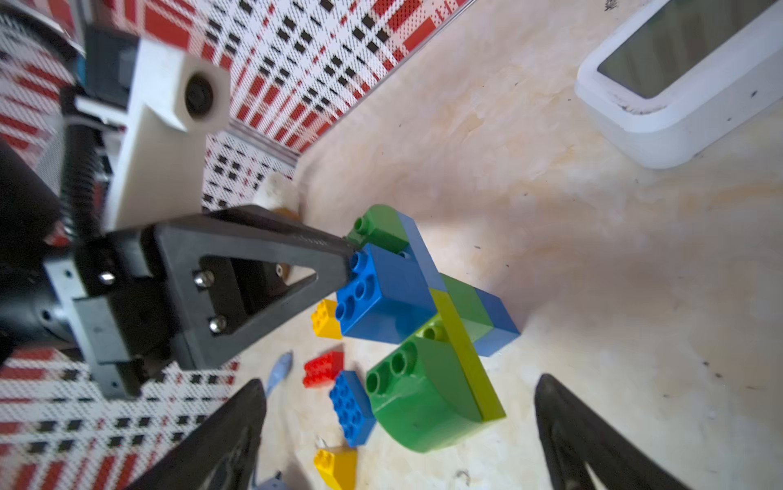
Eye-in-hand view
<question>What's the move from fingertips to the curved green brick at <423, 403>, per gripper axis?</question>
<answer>1.0 cm to the right / 1.0 cm down / 0.5 cm forward</answer>
